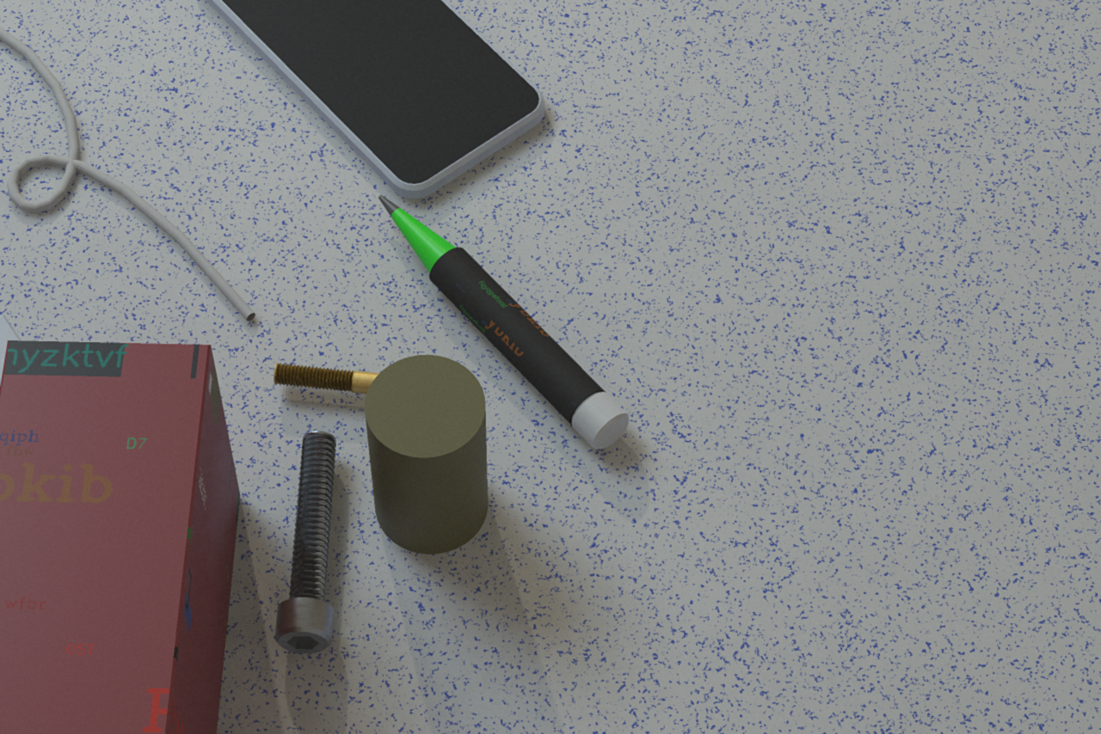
The segment joining the surface at (802, 42) and the cylinder near (427, 453) has a length of 269mm.
The 3D distance between the surface at (436, 58) and the surface at (490, 540) comes to 205mm.
The photo places the bolt near (310, 552) at a depth of 827mm.
Looking through the camera, the cylinder near (427, 453) is about 790mm away.
